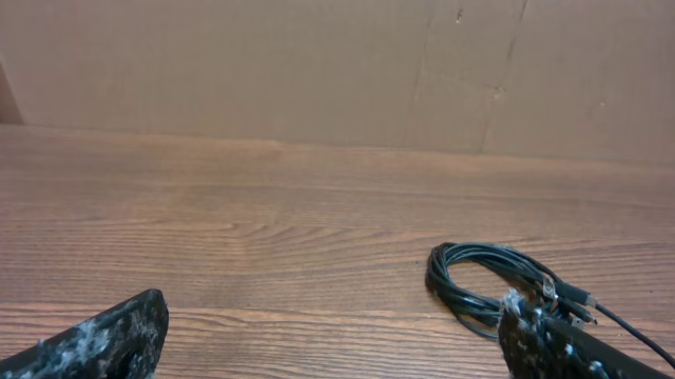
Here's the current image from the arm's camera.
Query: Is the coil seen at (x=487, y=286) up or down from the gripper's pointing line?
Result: Down
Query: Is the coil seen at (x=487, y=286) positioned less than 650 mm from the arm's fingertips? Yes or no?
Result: Yes
